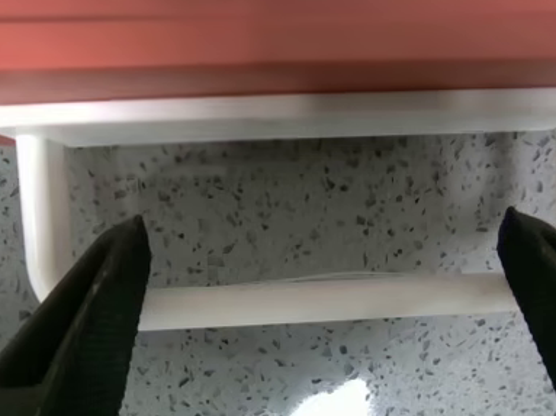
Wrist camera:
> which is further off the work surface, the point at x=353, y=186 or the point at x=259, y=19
The point at x=259, y=19
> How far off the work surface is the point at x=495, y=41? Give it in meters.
0.078 m
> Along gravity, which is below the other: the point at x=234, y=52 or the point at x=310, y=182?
The point at x=310, y=182
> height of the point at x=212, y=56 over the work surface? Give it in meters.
0.078 m
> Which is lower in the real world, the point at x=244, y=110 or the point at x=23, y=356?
The point at x=244, y=110
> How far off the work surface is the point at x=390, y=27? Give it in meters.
0.077 m
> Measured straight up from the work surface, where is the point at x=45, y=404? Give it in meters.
0.091 m
